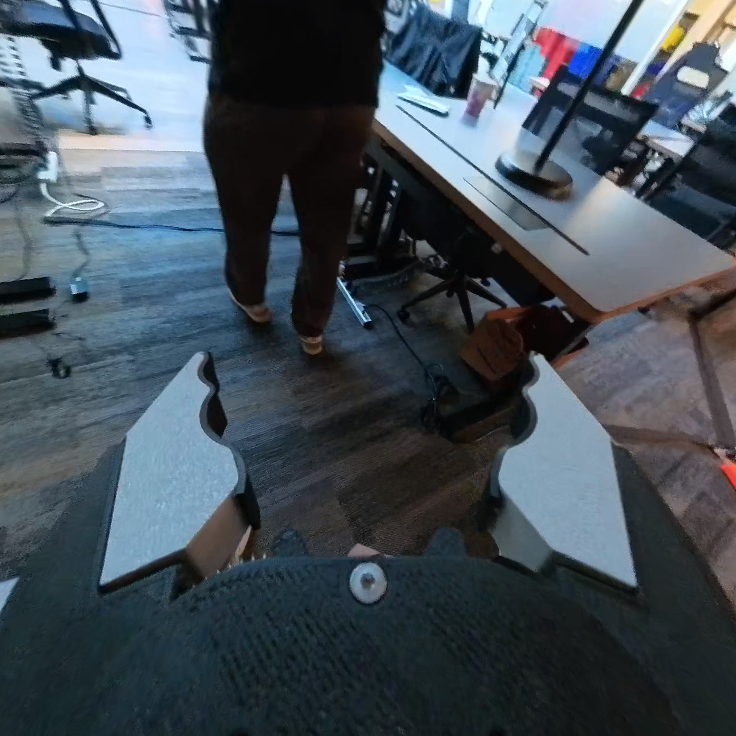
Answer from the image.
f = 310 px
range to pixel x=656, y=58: 4.968 meters.
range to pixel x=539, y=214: 0.813 meters.
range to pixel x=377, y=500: 1.084 meters.
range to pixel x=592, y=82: 0.793 meters.
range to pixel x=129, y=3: 4.154 meters.
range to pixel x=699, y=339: 2.139 meters.
